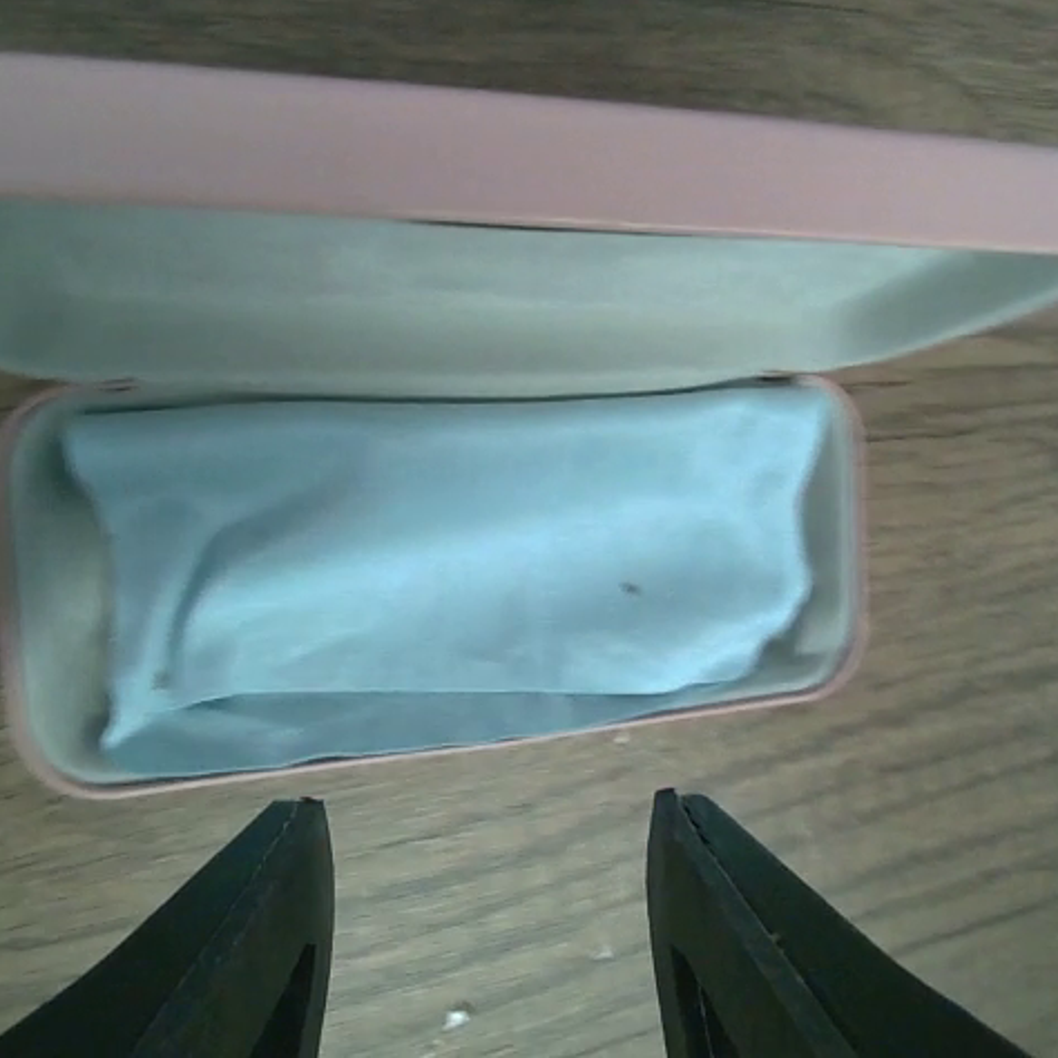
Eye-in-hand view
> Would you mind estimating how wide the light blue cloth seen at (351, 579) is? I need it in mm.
63
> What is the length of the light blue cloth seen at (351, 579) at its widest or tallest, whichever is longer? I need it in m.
0.135
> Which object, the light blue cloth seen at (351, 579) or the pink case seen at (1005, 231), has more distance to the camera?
light blue cloth
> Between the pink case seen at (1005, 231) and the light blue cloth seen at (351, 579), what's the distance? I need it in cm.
11.7
